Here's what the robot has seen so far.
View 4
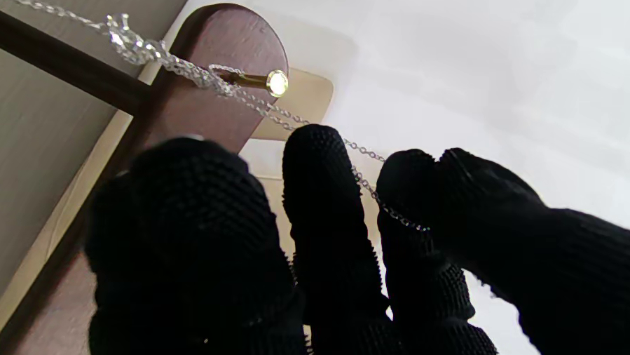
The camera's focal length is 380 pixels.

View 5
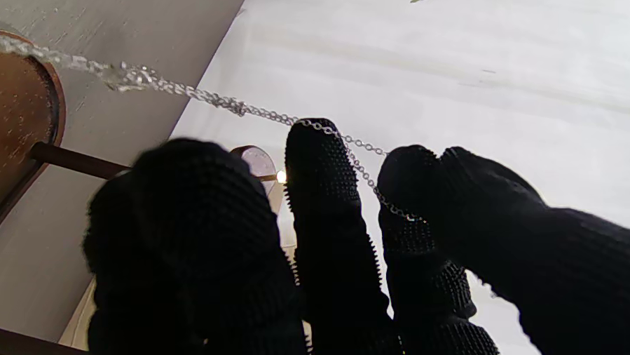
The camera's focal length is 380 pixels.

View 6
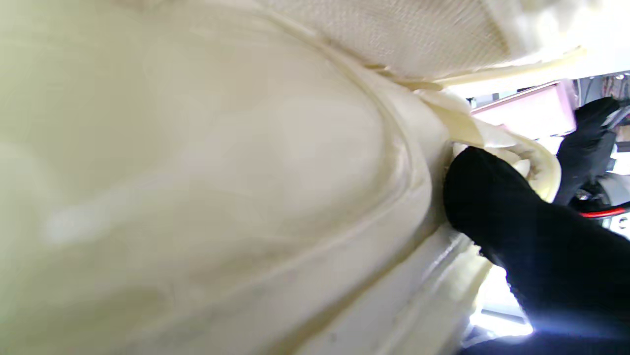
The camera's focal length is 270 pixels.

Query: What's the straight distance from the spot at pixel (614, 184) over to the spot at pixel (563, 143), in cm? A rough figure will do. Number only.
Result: 11
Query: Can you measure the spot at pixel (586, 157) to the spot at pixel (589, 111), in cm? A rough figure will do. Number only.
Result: 3
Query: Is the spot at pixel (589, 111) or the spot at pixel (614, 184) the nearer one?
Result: spot at pixel (589, 111)
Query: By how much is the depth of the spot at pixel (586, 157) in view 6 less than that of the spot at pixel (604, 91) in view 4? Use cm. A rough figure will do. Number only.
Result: 14
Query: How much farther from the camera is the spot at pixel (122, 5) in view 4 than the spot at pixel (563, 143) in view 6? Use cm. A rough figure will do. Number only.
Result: 14
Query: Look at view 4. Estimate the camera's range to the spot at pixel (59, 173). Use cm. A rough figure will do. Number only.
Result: 35
